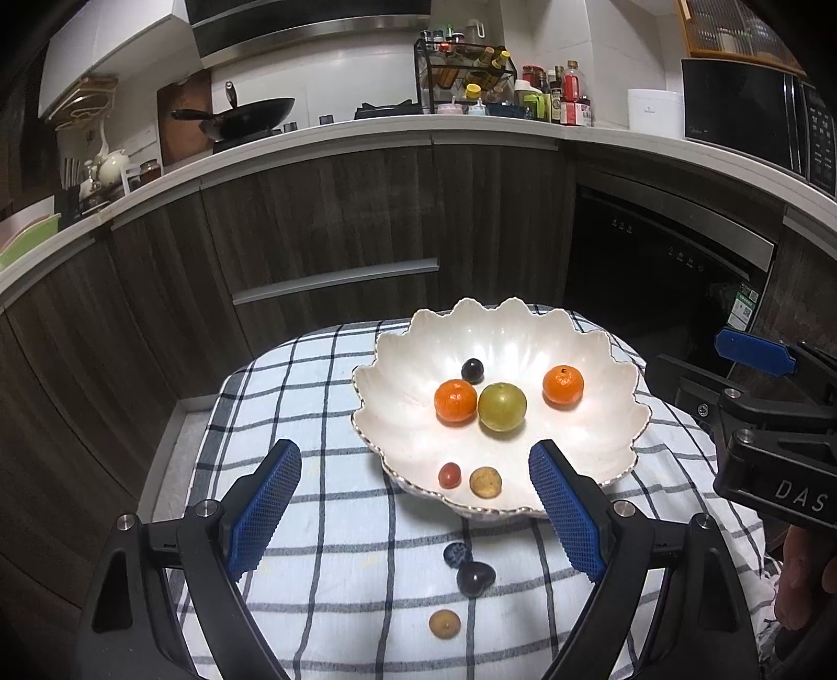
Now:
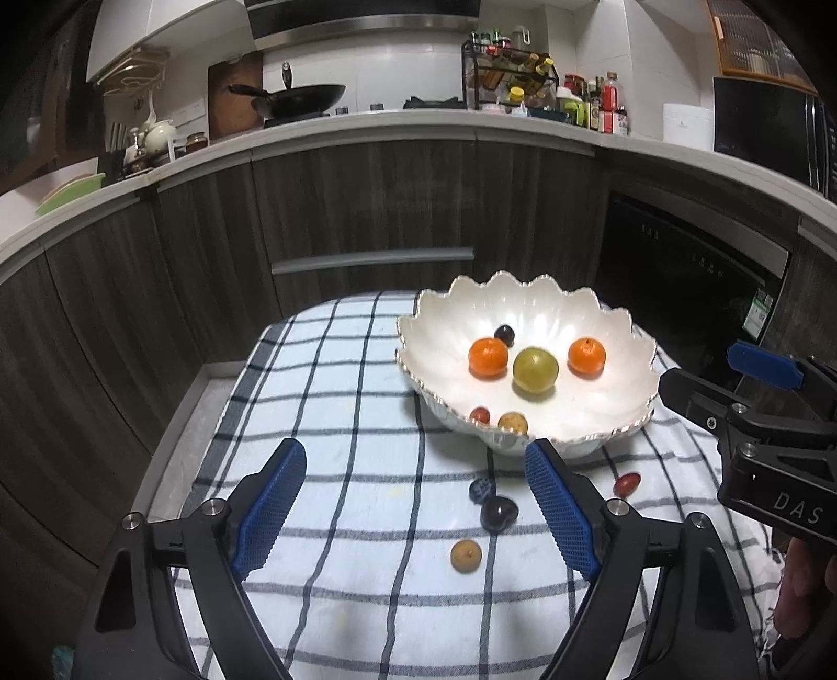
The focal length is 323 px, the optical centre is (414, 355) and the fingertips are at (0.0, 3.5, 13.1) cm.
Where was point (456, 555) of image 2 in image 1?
[434, 627]
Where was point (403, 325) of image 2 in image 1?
[359, 379]
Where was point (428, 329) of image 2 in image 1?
[388, 375]
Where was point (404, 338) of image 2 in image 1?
[361, 393]
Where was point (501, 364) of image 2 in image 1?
[470, 409]
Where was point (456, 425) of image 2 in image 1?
[423, 495]
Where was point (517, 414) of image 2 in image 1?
[489, 469]
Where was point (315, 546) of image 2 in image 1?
[298, 620]
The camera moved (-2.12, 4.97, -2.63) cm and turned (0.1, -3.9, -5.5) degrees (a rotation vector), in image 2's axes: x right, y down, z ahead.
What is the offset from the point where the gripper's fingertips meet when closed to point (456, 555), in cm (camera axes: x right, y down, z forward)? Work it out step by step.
Same point in image 1: (434, 627)
Lens distortion: too large to triangulate
Depth by eye ≈ 18.2 cm
Right of the camera ≈ 2.7 cm
Down from the camera ≈ 13.2 cm
Offset = (right, down, depth) - fingertips = (2.7, 13.2, 18.2) - (0.0, 3.5, 13.1) = (2.7, 9.7, 5.1) cm
Between the fingers? no
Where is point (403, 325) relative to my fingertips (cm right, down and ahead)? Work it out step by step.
Same point in image 1: (359, 379)
Lens distortion: small
With the camera's turn undone = (359, 379) rotated by (-0.1, 3.9, 5.5) degrees = (379, 375)
Parallax in y = 375 - 325 = 50 px
Pixels from centre = 375 - 355 = 20 px
Depth = (focal length × move down - pixels from centre × move ahead) / parallax = (323 × 4.97 - 20 × (-2.63)) / 50 = (1605.31 - (-52.6)) / 50 = 1657.91 / 50 = 33.2 cm
Right of the camera = (x - centre x) × depth / focal length = (403 - 414) × 33.2 / 323 = -1.1 cm
Down from the camera = (y - centre y) × depth / focal length = (325 - 355) × 33.2 / 323 = -3.1 cm
Offset = (right, down, depth) - fingertips = (-1.1, -3.1, 33.2) - (0.0, 3.5, 13.1) = (-1.1, -6.6, 20.1) cm
Between the fingers? no
